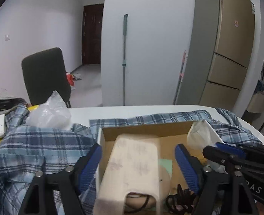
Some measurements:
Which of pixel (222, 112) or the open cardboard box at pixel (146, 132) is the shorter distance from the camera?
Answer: the open cardboard box at pixel (146, 132)
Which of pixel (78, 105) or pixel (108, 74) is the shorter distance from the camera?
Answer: pixel (108, 74)
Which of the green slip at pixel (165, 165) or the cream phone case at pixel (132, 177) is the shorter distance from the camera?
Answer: the cream phone case
